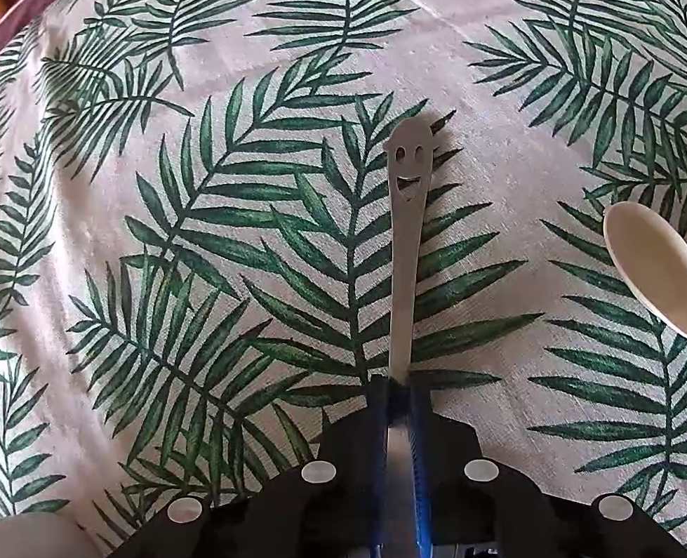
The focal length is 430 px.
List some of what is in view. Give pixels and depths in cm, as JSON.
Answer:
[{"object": "metal spoon", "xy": [408, 251], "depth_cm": 14.0}, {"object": "leaf-print cloth", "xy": [258, 82], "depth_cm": 17.4}]

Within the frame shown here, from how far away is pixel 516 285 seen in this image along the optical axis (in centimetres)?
13.1

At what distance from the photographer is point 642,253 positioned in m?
0.108

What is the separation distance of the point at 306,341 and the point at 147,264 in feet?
0.244

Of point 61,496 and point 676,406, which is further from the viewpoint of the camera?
point 61,496

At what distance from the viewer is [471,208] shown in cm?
14.1

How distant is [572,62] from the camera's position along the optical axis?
0.149 m

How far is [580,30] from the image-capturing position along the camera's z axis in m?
0.154

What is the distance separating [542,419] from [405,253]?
6.9cm

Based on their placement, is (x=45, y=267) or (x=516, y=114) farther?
(x=45, y=267)

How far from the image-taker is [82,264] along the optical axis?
6.62 inches

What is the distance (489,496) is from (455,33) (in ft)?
0.584

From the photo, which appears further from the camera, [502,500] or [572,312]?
[572,312]

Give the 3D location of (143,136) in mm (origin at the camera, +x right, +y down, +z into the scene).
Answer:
(-96, -66, 181)

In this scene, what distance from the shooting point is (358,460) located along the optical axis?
0.086m

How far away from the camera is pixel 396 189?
0.147 metres

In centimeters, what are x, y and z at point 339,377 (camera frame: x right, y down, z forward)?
(-0.2, 3.1, 13.4)

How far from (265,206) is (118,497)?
128 mm
